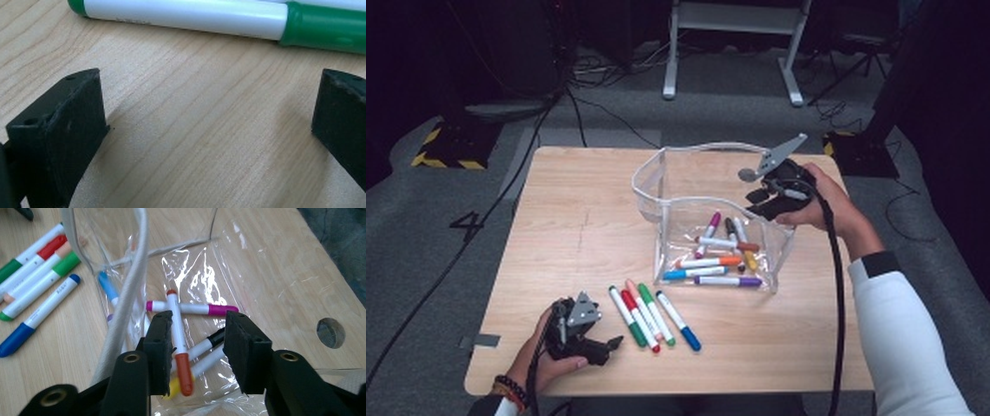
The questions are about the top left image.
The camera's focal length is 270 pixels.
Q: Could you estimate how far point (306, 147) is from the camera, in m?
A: 0.097 m
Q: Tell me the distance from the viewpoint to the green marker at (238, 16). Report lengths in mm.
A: 103 mm
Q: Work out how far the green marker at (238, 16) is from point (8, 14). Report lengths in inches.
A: 4.0 in
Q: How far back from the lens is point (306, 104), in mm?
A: 103 mm
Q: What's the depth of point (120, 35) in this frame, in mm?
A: 117 mm
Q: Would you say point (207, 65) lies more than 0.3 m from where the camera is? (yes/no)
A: no
